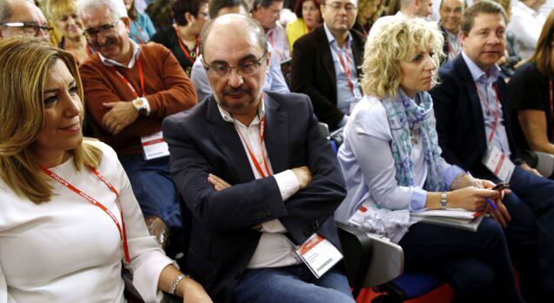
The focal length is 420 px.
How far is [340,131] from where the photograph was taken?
2526mm

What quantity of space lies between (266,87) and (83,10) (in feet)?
4.55

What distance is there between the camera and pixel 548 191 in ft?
7.62

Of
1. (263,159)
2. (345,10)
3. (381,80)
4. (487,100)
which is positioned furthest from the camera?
(345,10)

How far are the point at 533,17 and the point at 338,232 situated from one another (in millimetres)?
5538

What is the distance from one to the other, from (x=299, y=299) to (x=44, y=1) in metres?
4.89

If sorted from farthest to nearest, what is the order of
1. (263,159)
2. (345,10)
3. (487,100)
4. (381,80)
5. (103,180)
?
(345,10) > (487,100) > (381,80) > (263,159) > (103,180)

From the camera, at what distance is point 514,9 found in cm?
560

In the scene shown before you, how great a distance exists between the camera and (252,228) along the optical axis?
148cm

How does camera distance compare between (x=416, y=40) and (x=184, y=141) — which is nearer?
(x=184, y=141)

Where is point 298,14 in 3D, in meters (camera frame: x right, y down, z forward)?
(0.26, -1.65, 5.03)

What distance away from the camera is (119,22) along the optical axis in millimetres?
2350

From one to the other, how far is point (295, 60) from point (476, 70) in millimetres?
1446

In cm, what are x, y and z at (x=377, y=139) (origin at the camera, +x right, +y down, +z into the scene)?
(44, -5, 186)

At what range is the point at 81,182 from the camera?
1347mm

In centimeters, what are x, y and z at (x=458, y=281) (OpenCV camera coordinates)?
(76, 55, 175)

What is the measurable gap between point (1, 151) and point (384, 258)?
4.52ft

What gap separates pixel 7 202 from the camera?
1.16 meters

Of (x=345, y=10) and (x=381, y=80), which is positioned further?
(x=345, y=10)

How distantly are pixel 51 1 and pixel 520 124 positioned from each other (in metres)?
3.86

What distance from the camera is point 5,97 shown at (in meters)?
1.15

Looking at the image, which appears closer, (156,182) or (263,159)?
(263,159)

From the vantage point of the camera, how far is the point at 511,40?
5632 mm
